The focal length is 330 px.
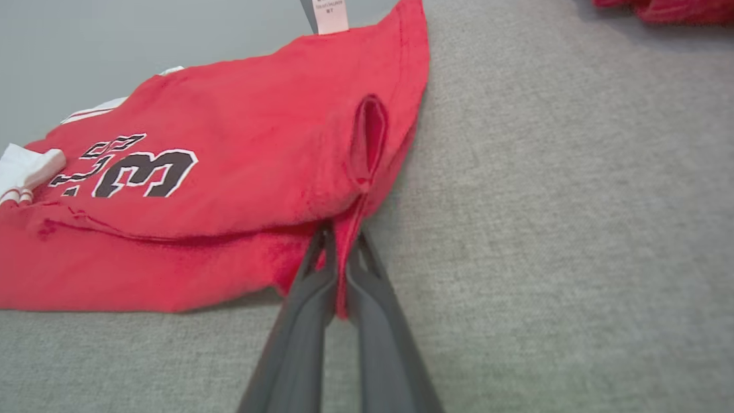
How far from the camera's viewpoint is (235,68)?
10.61 inches

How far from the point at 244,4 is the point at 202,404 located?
613 mm

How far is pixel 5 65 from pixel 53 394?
0.862 meters

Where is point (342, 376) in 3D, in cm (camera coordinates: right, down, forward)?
(-0.8, 5.3, 10.0)

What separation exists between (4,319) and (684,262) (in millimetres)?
305

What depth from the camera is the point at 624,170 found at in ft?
0.394

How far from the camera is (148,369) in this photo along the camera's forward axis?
11.8 centimetres

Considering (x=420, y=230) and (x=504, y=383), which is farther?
(x=420, y=230)

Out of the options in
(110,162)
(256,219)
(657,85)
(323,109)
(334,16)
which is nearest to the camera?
(256,219)

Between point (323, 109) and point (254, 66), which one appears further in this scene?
point (254, 66)

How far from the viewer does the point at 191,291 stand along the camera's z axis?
0.131 m

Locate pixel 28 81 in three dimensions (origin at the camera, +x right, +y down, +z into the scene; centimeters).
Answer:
(-72.8, -27.0, 62.4)

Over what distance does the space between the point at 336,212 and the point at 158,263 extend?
0.102 m

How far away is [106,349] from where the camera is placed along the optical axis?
0.420 feet

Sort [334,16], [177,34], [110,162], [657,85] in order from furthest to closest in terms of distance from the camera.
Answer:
[177,34]
[334,16]
[110,162]
[657,85]

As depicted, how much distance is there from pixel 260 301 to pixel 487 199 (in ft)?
0.313

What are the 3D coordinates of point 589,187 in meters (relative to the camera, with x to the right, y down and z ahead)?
(0.079, -0.007, 0.119)

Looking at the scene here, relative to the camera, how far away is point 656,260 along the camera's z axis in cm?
10.0

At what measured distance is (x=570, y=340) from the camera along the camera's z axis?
0.305 ft

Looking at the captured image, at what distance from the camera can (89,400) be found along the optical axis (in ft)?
0.384

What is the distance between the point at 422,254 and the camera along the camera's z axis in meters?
0.118

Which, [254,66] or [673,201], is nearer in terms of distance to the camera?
[673,201]

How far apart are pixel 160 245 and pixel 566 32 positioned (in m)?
0.241
